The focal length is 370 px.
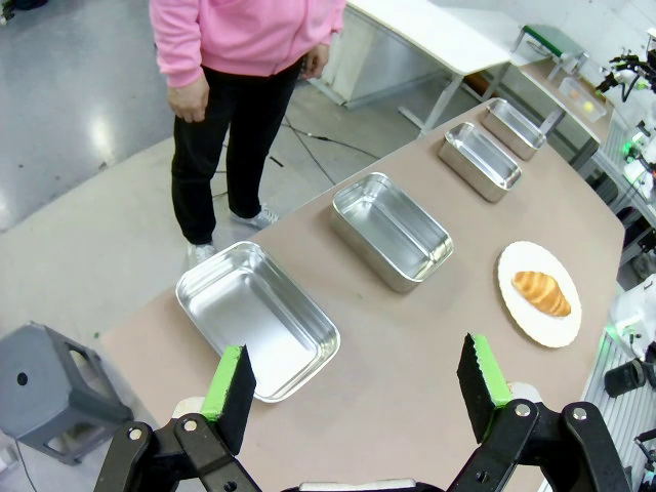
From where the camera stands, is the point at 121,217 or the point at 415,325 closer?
the point at 415,325

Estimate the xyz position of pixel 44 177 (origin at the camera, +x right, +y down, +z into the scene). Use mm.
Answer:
(-1383, -360, 1419)

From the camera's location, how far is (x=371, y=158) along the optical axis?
204.1cm

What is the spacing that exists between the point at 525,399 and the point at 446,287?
51.0 cm

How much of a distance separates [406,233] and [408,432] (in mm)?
315

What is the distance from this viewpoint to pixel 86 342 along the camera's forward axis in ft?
3.714

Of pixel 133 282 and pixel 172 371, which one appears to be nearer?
pixel 172 371

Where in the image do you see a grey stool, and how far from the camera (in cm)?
(51,394), 65.8 cm

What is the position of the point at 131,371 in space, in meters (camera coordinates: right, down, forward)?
(-0.234, 0.143, 0.386)

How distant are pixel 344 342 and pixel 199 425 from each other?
40.7 cm

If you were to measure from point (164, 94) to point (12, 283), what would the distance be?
133.5 centimetres

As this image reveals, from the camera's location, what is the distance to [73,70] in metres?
1.828

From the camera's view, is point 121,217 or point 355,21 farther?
point 355,21

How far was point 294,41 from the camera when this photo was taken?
0.747 meters

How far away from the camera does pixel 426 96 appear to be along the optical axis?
2.655 metres

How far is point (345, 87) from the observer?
7.145 ft

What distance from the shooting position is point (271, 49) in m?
0.727

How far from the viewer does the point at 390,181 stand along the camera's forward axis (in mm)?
593
